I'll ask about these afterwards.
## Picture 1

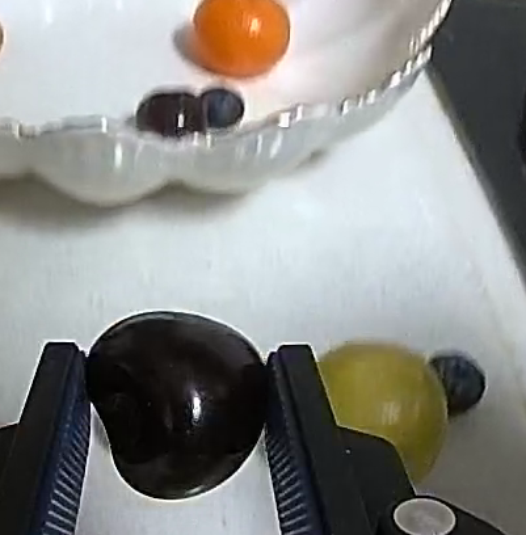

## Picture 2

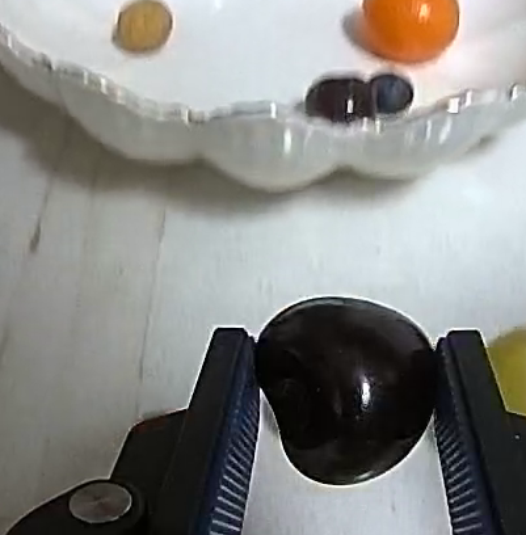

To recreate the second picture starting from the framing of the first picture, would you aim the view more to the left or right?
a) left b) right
a

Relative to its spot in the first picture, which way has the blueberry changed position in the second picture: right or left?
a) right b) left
a

